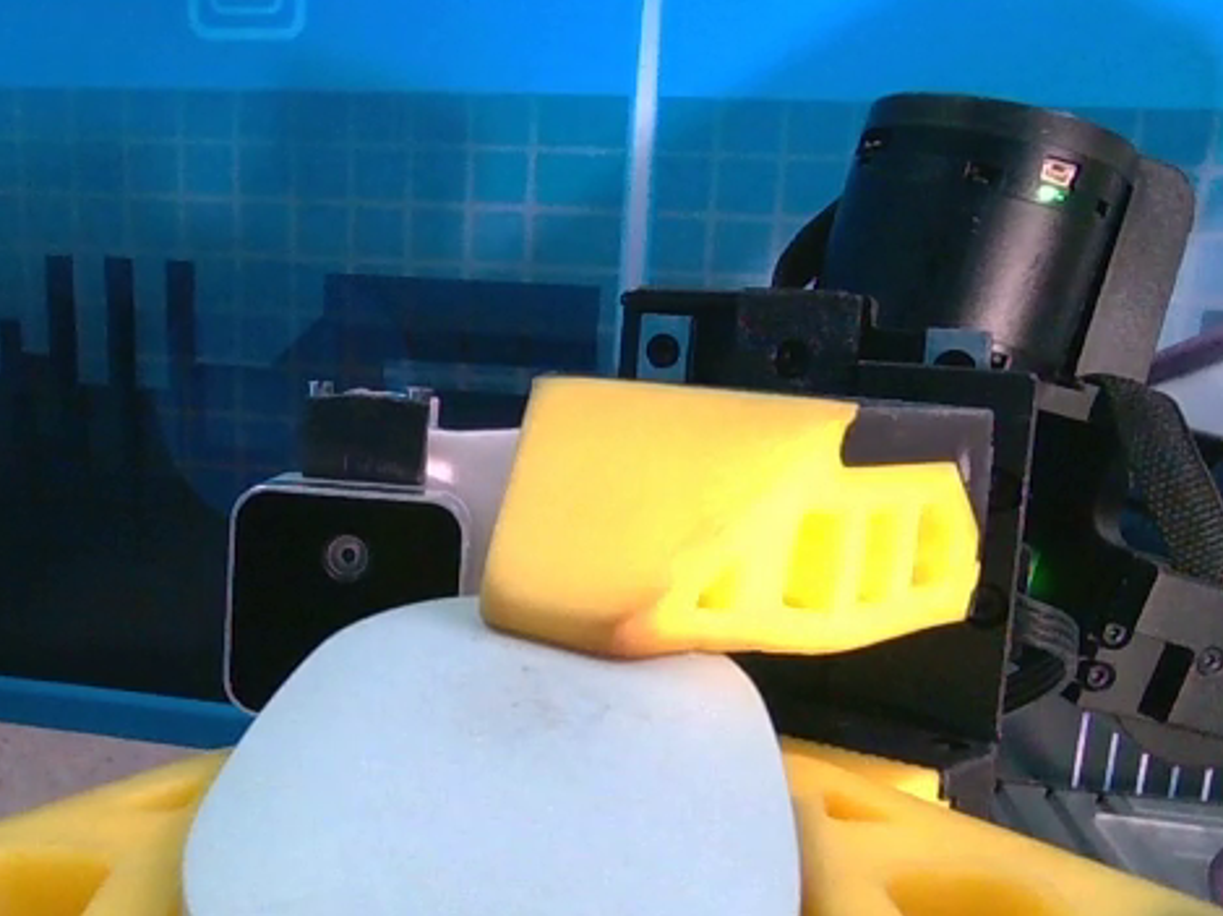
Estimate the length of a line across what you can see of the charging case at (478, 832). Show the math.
Actual span ≈ 3.9 cm
Opposite edges: (191, 832), (794, 832)
Apparent span = 794 - 191 = 603 px
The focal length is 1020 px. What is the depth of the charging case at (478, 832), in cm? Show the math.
Distance = focal length * actual span / apparent span = 1020 * 3.9 / 603 = 6.6 cm
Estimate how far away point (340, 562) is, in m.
0.174
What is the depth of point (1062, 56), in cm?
54.9
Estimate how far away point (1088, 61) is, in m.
0.548
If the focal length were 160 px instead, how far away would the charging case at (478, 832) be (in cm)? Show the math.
Distance = focal length * actual span / apparent span = 160 * 3.9 / 603 = 1.0 cm
